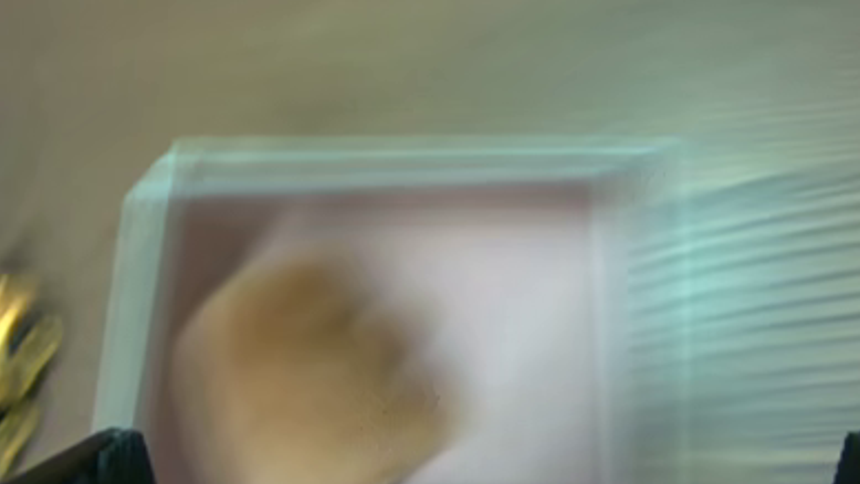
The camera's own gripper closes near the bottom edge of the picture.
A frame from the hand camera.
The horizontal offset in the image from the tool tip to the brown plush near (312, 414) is 0.065 meters left.
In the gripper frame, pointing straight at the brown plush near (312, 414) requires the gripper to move down.
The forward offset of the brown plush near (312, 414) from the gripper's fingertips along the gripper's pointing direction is 0.144 meters.
